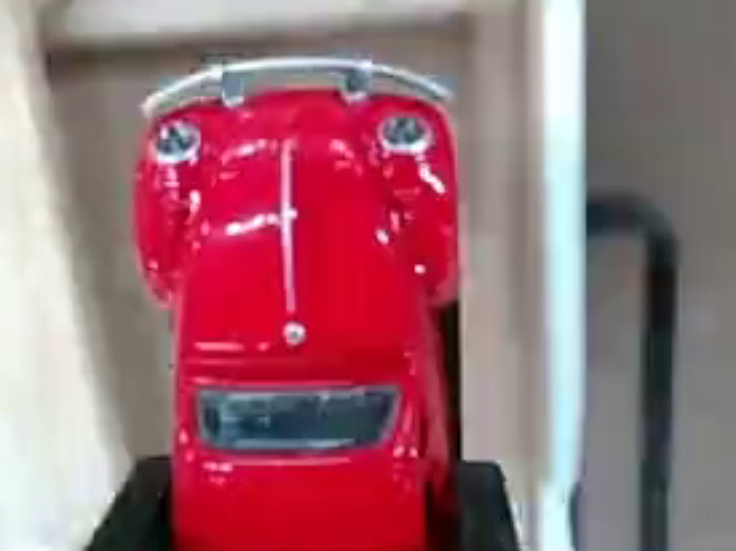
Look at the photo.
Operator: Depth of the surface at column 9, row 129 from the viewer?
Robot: Approx. 22.8 cm
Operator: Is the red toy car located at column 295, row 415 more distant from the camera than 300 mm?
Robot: No
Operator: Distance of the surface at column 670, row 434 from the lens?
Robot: Approx. 50.5 cm
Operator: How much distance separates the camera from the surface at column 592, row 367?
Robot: Approx. 48.8 cm
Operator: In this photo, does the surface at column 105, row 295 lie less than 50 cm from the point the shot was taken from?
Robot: Yes
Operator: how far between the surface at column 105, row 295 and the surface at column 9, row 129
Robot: Approx. 5.9 cm
